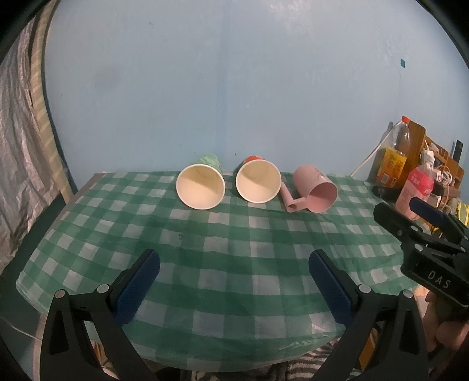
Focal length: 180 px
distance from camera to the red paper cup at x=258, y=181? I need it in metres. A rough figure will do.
It's about 0.38m away.
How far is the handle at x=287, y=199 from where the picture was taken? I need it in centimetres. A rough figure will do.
Its depth is about 34cm.
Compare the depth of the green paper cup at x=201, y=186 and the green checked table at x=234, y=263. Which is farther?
The green paper cup lies farther out.
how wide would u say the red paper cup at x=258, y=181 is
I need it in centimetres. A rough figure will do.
Roughly 9cm.
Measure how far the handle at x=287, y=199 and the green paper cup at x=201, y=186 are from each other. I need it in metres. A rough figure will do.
0.18m
